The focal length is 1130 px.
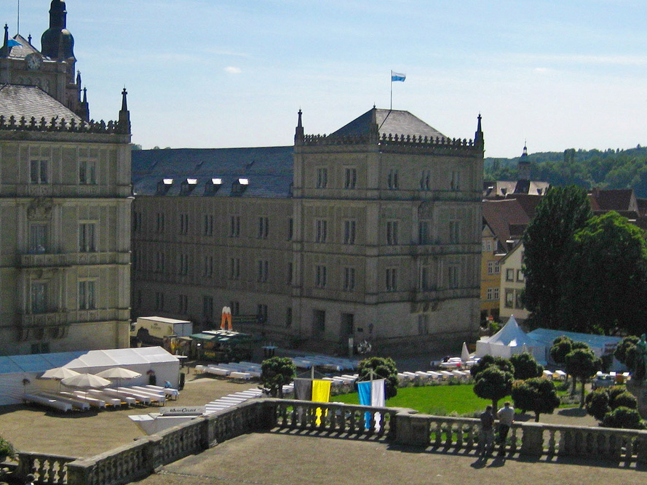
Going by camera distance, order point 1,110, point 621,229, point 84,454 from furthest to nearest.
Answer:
point 621,229
point 1,110
point 84,454

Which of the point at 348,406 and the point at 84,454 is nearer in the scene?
the point at 348,406

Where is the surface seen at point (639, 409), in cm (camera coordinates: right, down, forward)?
(1351, 714, 4867)

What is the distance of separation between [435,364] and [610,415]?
117ft

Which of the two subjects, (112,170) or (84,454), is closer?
(84,454)

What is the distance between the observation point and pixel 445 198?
3080 inches

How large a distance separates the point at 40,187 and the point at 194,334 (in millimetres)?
17819

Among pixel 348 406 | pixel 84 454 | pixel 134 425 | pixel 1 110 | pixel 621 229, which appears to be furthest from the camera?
pixel 621 229

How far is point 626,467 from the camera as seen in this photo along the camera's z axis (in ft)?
85.3

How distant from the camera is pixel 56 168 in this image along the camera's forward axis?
59736 millimetres

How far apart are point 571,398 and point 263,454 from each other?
31981mm

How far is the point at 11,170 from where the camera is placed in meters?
58.1

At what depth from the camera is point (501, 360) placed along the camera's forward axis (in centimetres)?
5369

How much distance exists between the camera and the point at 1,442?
1049 inches

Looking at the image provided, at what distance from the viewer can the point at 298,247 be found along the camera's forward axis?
78117mm

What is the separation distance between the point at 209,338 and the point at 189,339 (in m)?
1.37

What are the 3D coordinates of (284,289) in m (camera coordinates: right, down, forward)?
(-2.72, 3.34, 79.84)

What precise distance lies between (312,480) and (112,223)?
1527 inches

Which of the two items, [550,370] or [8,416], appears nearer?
[8,416]

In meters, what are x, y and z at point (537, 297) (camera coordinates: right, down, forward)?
(14.95, 3.82, 79.55)

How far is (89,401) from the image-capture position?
2092 inches

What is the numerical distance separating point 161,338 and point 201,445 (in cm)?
4517

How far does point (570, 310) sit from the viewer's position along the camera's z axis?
245ft
